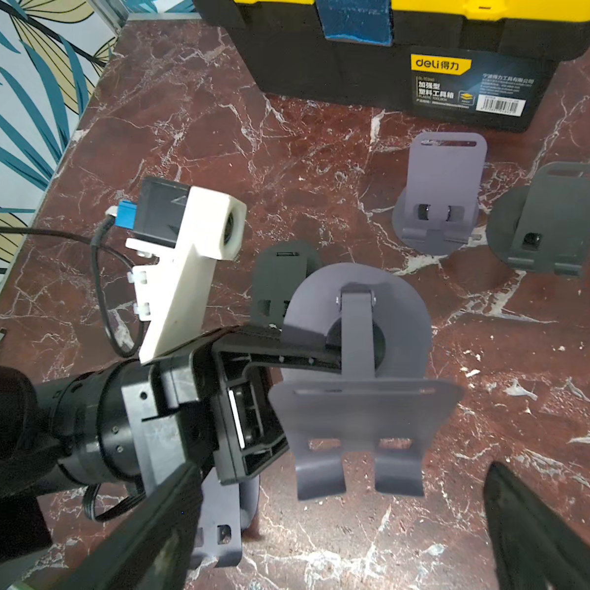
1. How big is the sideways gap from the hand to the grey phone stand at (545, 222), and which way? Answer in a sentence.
Compared with the fingertips, the grey phone stand at (545, 222) sits off to the side by 163 mm right.
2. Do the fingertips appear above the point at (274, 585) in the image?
Yes.
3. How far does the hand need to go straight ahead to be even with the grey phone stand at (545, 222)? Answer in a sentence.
Along the tool axis, the grey phone stand at (545, 222) sits beyond the tool tip by 199 mm.
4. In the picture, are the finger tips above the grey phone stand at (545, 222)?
No.
